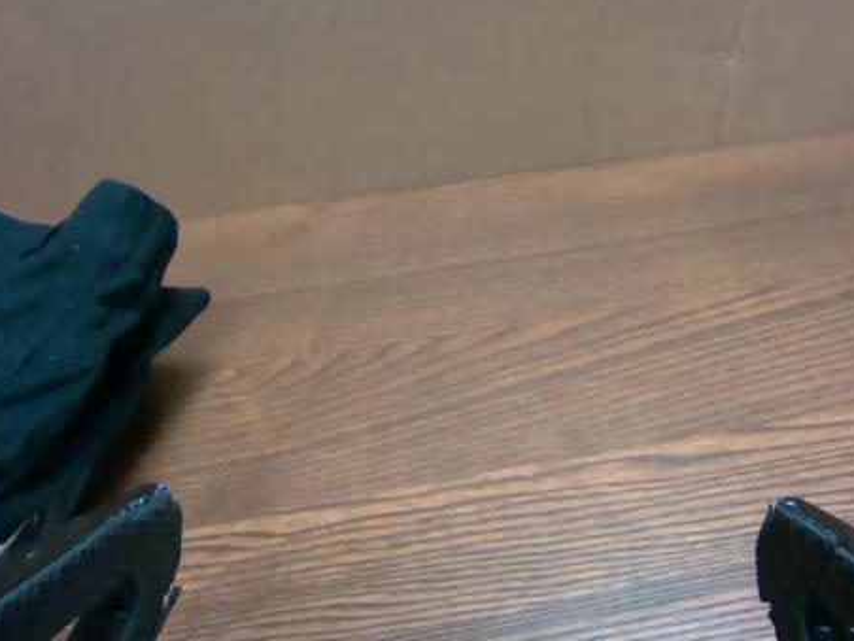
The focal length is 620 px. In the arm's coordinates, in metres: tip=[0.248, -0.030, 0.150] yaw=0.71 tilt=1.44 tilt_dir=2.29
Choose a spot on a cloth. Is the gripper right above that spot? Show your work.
Cloth: pixel (25, 312)
Spot straight below the gripper: below the image
Gap right in the image: about -0.196 m
Gap up in the image: about 0.153 m
Image right, in the arm's axes = (cos(yaw), sin(yaw)) = (cos(0.71), sin(0.71)) = (0.758, 0.652)
Image up, in the arm's axes = (-sin(yaw), cos(yaw)) = (-0.652, 0.758)
Move = gap right * image right + gap up * image up = -0.196 * (0.758, 0.652) + 0.153 * (-0.652, 0.758) = (-0.248, -0.012) m
Target = tip + move = (0.248, -0.030) + (-0.248, -0.012) = (0.000, -0.042) m
Distance to move = sqrt((-0.248)^2 + (-0.012)^2) = 0.248 m
Lined up (within 0.02 m)? 0.248 >= 0.02, so no
